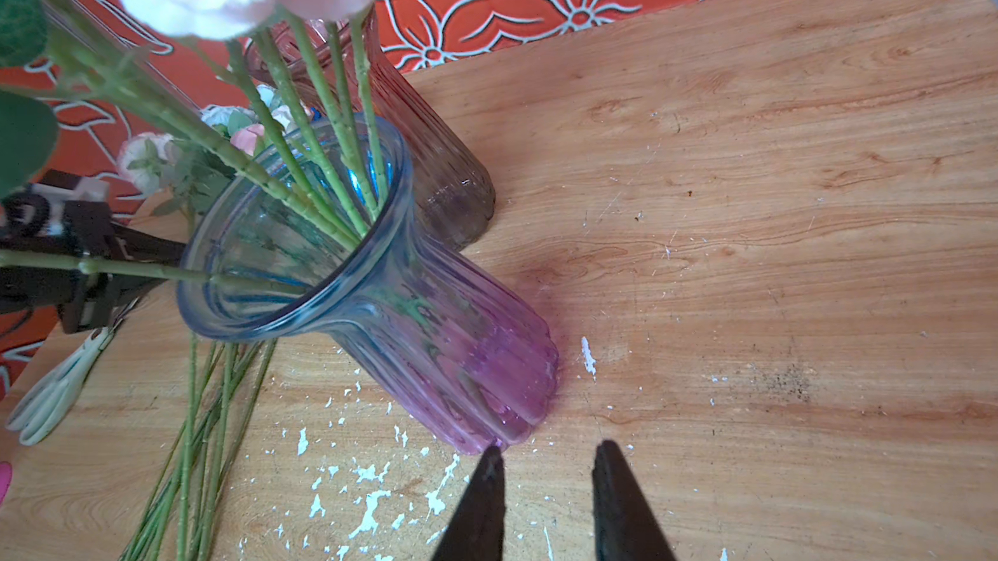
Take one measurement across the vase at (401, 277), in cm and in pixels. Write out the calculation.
Actual size ≈ 21.2 cm
Endpoints: (220, 196), (554, 345)
Apparent size = √((554 − 220)² + (345 − 196)²) = 366 px
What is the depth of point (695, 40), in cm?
49.0
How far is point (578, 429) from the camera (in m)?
0.30
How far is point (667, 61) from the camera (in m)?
0.48
